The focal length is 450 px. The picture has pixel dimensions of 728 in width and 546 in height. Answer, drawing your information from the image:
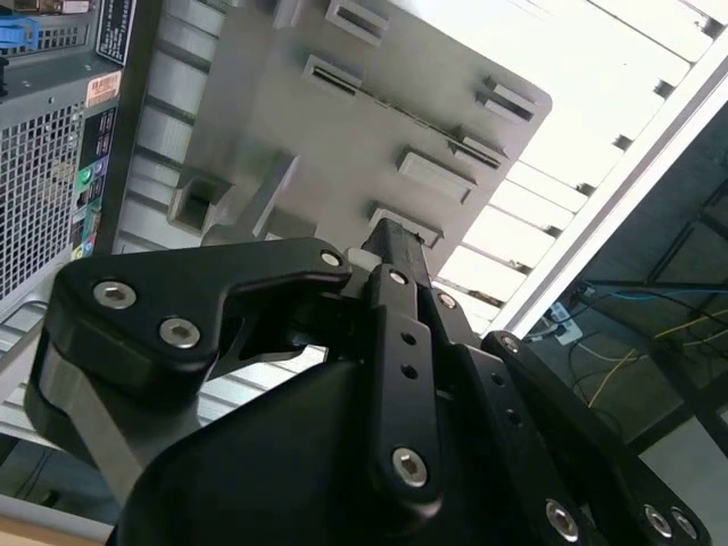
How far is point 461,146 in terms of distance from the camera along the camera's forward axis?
11.80 inches

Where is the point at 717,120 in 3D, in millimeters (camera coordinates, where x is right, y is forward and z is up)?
(833, 1046, 351)

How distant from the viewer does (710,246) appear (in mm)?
1203

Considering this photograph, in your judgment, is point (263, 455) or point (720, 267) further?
point (720, 267)

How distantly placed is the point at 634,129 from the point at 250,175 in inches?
10.92

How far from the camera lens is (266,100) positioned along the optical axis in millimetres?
308

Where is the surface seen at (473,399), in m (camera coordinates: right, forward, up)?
(0.022, 0.091, -0.026)

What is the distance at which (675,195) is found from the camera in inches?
45.09

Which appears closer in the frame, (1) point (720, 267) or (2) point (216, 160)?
(2) point (216, 160)

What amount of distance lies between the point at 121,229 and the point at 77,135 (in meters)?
0.116

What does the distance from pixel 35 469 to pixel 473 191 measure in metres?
2.184

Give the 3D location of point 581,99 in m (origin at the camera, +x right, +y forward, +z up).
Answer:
(0.150, 0.305, 0.116)

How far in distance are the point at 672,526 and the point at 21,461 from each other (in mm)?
2292

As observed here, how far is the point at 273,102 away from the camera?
0.308 metres

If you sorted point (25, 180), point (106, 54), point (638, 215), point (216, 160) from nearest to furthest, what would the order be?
point (25, 180), point (106, 54), point (216, 160), point (638, 215)

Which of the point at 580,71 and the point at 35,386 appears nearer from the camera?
the point at 35,386

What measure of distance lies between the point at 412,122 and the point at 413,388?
261mm

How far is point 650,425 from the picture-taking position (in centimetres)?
161.9

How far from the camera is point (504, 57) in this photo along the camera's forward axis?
0.292 metres

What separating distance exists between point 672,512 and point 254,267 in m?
0.096

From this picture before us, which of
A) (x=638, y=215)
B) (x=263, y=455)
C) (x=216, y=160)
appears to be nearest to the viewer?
(x=263, y=455)

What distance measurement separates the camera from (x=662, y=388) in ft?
4.973

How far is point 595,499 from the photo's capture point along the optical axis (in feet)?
0.295
